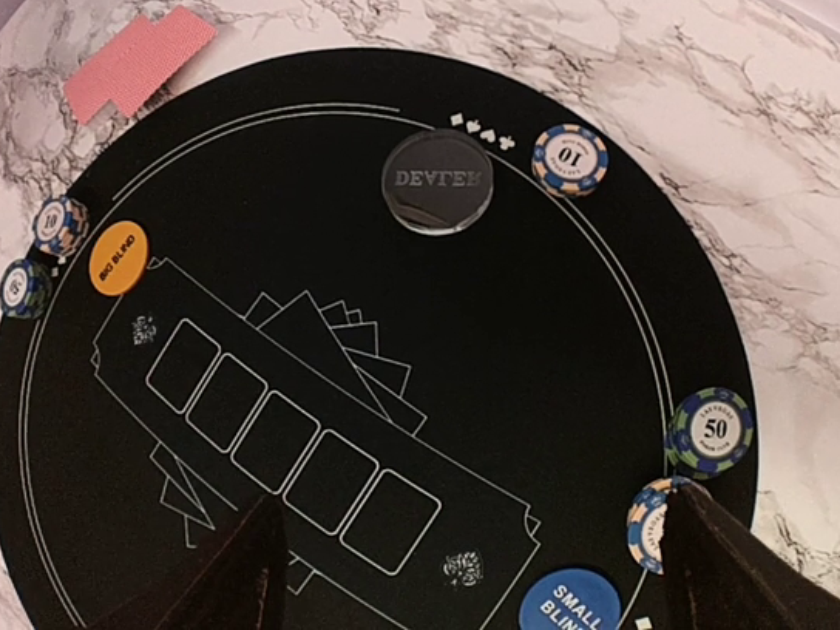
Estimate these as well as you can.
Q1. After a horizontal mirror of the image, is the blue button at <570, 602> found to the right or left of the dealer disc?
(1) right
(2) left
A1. (2)

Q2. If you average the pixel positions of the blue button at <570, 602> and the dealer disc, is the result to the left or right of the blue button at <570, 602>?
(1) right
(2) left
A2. (2)

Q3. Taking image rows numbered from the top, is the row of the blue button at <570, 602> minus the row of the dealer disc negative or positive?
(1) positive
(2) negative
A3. (1)

